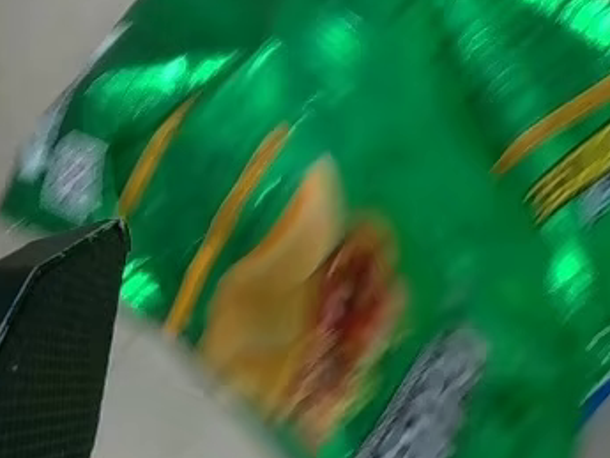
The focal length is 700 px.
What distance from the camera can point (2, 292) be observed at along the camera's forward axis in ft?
0.231

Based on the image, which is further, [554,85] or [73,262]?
[554,85]

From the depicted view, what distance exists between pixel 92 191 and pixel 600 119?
10.5 centimetres

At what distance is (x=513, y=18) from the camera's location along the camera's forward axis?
135mm

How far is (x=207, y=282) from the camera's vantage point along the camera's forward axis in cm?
14.1

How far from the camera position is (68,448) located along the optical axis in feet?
0.253

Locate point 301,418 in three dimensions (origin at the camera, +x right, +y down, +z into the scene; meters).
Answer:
(-0.001, 0.035, 0.130)

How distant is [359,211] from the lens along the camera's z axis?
0.436ft

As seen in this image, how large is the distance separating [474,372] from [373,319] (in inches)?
0.79

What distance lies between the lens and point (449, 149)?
5.23 inches

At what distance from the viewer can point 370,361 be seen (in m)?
0.129

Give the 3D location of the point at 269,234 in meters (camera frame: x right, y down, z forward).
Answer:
(-0.007, 0.001, 0.137)

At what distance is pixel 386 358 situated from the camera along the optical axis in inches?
5.06

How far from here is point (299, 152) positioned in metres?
0.136

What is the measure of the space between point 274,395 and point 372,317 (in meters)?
0.023

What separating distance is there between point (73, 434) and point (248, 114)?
7.7 centimetres

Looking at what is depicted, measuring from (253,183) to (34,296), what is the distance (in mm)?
71

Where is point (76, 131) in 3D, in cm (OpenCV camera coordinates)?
(-5.1, -2.2, 15.5)

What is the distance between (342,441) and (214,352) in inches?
1.18
